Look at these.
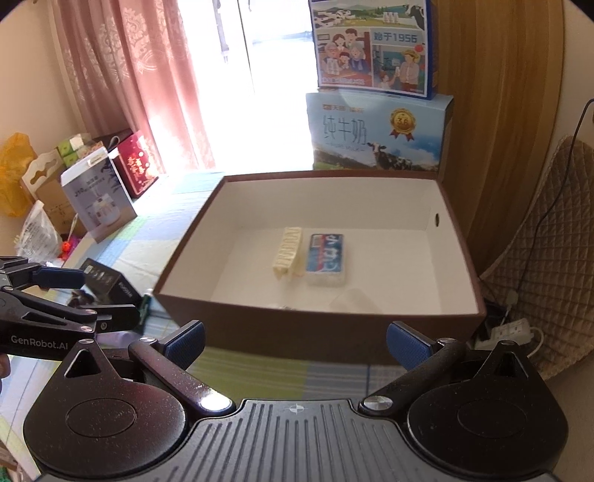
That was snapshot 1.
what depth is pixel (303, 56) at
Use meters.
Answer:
1.286
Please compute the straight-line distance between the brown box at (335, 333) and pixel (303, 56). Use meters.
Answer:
1.596
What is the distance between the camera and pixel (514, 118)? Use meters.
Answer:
0.463
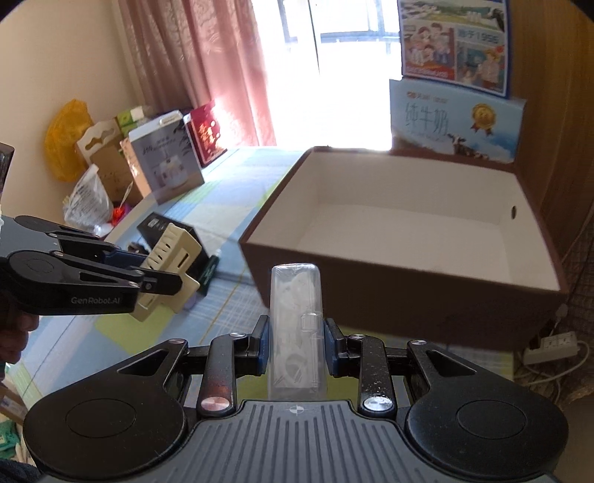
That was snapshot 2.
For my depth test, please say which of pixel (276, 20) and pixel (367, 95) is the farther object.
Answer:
pixel (367, 95)
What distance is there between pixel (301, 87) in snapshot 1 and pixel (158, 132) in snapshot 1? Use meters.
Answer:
0.916
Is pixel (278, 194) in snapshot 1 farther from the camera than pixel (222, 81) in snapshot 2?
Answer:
no
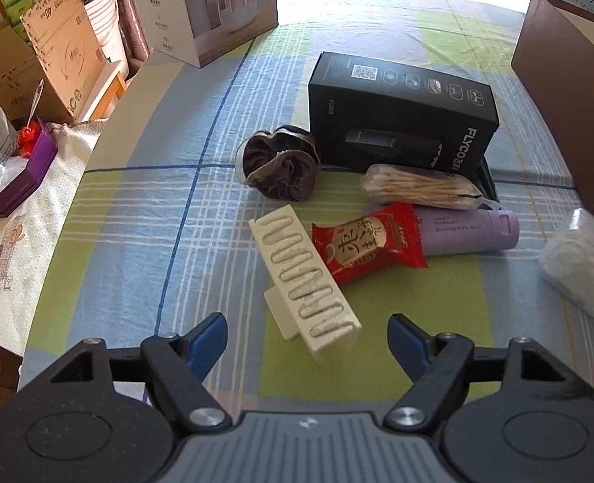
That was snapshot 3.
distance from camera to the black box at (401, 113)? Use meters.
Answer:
0.202
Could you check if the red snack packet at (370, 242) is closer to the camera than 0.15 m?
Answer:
no
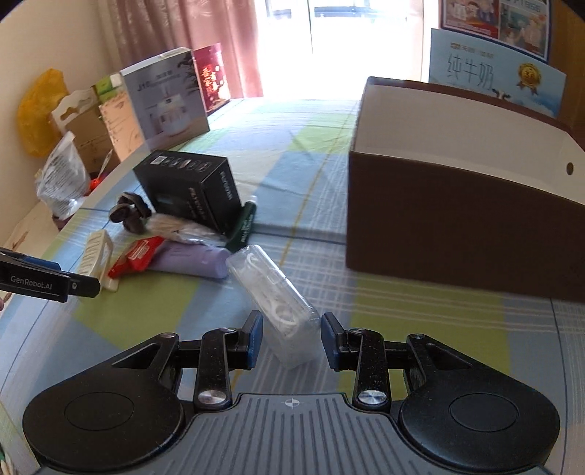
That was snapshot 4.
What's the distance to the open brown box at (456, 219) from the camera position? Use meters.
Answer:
0.168
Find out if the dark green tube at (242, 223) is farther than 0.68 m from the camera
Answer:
no
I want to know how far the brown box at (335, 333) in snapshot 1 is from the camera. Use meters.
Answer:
0.259
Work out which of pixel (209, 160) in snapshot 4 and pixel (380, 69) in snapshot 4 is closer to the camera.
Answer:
pixel (209, 160) in snapshot 4
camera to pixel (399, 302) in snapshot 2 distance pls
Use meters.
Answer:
0.254
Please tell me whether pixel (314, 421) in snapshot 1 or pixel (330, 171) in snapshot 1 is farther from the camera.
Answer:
pixel (330, 171) in snapshot 1
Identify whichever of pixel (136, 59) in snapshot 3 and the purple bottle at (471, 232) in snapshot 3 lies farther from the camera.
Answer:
pixel (136, 59) in snapshot 3
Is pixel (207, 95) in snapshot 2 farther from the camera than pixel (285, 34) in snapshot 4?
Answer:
yes
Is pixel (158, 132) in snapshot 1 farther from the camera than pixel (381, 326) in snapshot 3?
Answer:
yes
